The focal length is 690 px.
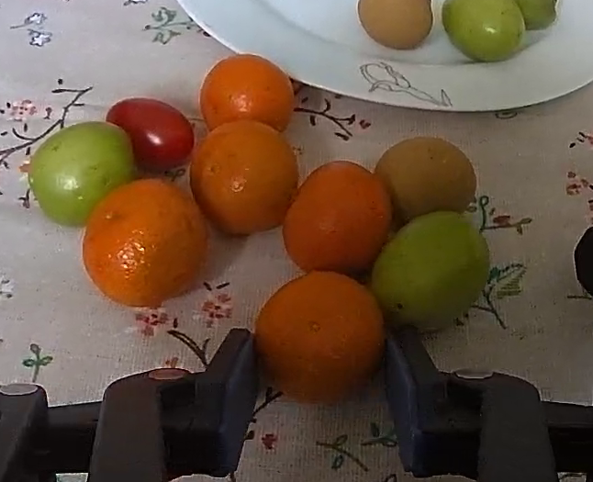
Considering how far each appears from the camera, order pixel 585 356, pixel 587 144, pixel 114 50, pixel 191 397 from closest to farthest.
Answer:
pixel 191 397 < pixel 585 356 < pixel 587 144 < pixel 114 50

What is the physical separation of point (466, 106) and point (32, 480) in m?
0.179

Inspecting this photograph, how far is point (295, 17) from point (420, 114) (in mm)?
67

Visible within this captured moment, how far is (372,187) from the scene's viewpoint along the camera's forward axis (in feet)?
0.597

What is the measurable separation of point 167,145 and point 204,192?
0.086 feet

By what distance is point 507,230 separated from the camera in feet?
0.667

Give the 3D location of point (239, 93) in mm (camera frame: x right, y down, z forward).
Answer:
(-18, -45, 205)

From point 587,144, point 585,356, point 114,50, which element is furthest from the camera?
point 114,50

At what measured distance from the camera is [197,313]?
0.185 metres

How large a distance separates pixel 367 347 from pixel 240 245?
60 mm

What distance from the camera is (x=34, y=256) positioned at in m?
0.194

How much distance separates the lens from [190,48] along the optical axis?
0.829 feet

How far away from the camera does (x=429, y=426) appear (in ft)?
0.331

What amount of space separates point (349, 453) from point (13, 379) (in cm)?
8.9

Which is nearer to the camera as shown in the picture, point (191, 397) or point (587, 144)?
point (191, 397)

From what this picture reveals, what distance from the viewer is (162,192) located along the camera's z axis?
0.580 feet

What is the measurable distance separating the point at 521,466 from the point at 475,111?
160mm

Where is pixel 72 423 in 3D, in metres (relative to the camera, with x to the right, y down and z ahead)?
(-0.034, 0.028, 0.098)

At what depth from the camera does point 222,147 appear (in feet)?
0.617

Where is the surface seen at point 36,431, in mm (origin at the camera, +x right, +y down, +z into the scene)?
(-37, 28, 90)

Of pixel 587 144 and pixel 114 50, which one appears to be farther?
pixel 114 50

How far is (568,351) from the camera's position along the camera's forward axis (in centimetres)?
17.8
